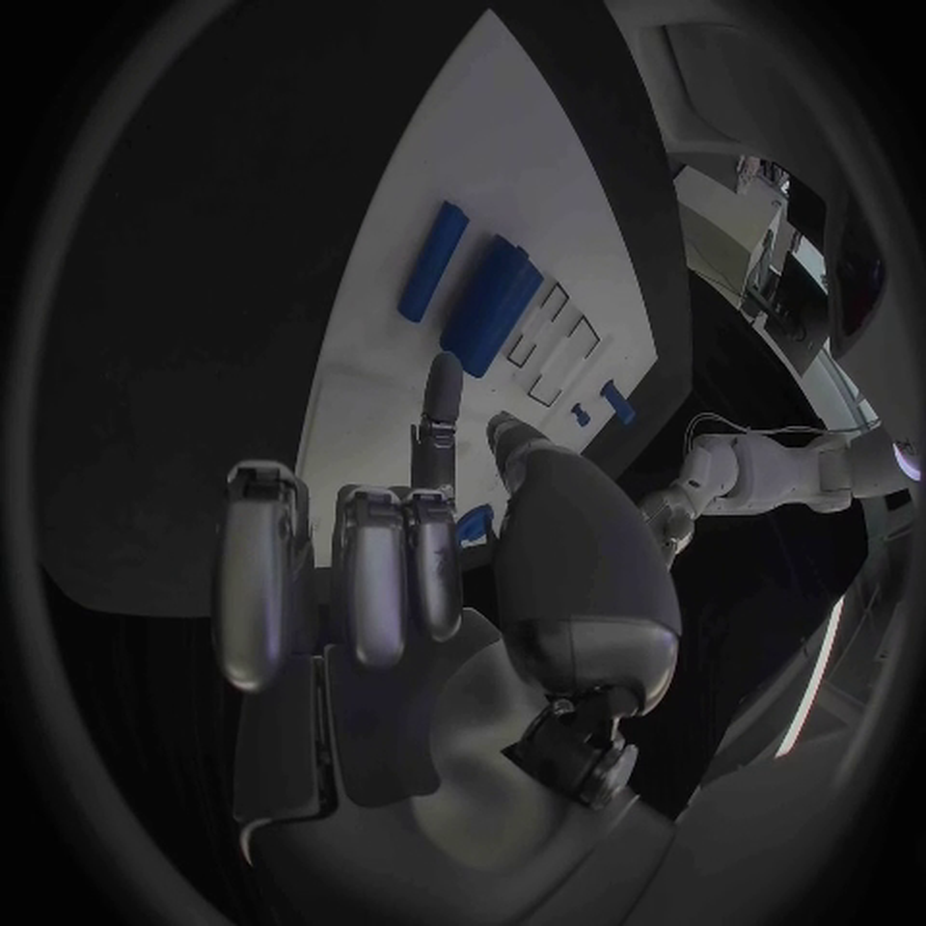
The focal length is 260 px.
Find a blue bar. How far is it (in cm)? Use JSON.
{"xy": [452, 220], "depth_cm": 10.4}
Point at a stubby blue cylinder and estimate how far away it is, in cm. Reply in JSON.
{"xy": [500, 290], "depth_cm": 12.3}
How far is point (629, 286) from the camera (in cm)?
19.3
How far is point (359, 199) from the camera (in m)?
0.091
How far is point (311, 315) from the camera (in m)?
0.117
